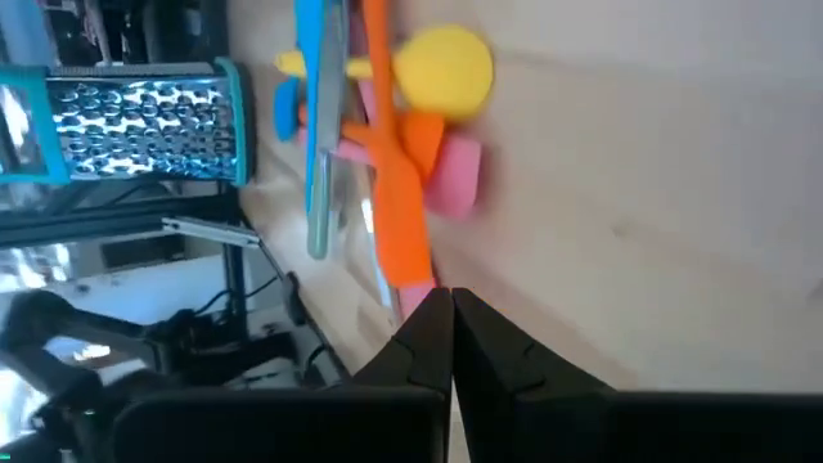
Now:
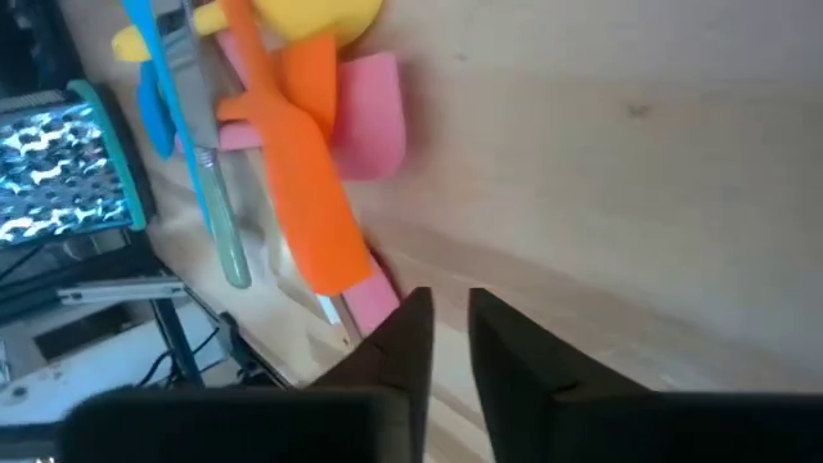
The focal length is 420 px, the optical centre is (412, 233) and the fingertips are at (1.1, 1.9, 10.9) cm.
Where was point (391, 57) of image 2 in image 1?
[479, 146]
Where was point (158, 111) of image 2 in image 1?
[291, 108]
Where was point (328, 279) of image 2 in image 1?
[395, 276]
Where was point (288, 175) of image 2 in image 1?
[390, 199]
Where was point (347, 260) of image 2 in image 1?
[413, 266]
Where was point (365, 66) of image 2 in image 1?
[460, 145]
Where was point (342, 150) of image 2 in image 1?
[429, 191]
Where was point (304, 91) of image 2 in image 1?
[414, 147]
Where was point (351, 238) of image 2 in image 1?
[420, 251]
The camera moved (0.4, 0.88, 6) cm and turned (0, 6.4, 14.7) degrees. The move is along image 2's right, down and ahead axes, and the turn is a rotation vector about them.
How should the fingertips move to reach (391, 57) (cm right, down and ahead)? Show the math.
In image 1: (479, 146)
Lens distortion: small
With the camera's turn undone = (479, 146) rotated by (0, -6.4, -14.7) degrees = (408, 139)
Disparity in y = 139 - 57 = 82 px
Pixels from centre = 139 - 233 = -94 px
Depth = (focal length * move down - pixels from centre * move ahead) / disparity = (420 * 0.88 - (-94) * 6) / 82 = (369.6 - (-564)) / 82 = 933.6 / 82 = 11.4 cm
Right of the camera = (x - centre x) * depth / focal length = (391 - 412) * 11.4 / 420 = -0.6 cm
Down from the camera = (y - centre y) * depth / focal length = (57 - 233) * 11.4 / 420 = -4.8 cm
From the fingertips = (right, down, depth) - fingertips = (-0.6, -4.8, 11.4) - (1.1, 1.9, 10.9) = (-1.7, -6.7, 0.5) cm
Between the fingers? no
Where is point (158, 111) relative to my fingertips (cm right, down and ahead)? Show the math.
In image 1: (291, 108)
Lens distortion: small
With the camera's turn undone = (291, 108) rotated by (0, -6.4, -14.7) degrees = (209, 145)
Disparity in x = 209 - 158 = 51 px
Pixels from centre = 209 - 412 = -203 px
Depth = (focal length * move right - pixels from centre * move ahead) / disparity = (420 * 0.4 - (-203) * 6) / 51 = (168 - (-1218)) / 51 = 1386 / 51 = 27.2 cm
Right of the camera: about -16.6 cm
Down from the camera: about -8.1 cm
From the fingertips = (right, down, depth) - fingertips = (-16.6, -8.1, 27.2) - (1.1, 1.9, 10.9) = (-17.7, -10.0, 16.3) cm
Between the fingers? no
